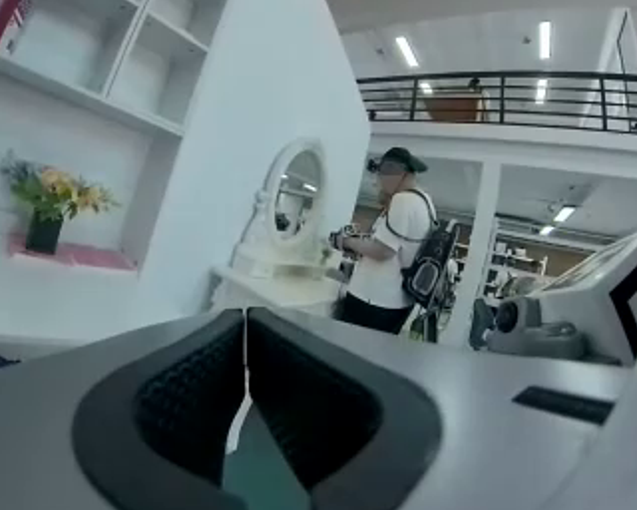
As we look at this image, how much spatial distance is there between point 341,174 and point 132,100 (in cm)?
168.7

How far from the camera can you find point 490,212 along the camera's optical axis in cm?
365.3

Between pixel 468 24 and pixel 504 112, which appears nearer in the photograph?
pixel 504 112

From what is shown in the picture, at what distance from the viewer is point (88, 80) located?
0.69 metres

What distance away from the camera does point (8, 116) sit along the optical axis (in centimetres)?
51.8

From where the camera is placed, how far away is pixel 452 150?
3929mm

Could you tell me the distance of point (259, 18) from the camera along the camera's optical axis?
1.19 meters

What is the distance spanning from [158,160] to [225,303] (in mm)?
763

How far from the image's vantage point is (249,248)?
1567 mm

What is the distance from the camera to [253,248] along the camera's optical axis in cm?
158.7

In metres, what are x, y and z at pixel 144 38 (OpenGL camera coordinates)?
(-0.582, 0.735, -0.734)

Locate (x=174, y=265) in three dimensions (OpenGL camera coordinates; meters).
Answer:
(-0.635, -0.073, -1.266)

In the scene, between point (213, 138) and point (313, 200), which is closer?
point (213, 138)

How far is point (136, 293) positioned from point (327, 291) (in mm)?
1097

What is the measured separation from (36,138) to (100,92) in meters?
0.29

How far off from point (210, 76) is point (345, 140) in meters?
1.33

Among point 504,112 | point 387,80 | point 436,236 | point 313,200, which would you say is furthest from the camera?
point 387,80

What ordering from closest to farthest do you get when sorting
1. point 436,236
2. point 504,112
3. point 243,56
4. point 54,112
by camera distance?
point 54,112
point 243,56
point 436,236
point 504,112

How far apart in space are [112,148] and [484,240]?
3.96 meters

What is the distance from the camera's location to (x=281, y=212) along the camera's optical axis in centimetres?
177.4

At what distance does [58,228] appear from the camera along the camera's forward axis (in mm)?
668

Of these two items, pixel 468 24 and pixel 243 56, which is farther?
pixel 468 24

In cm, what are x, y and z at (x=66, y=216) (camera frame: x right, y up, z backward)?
(-83.5, 8.4, -78.5)
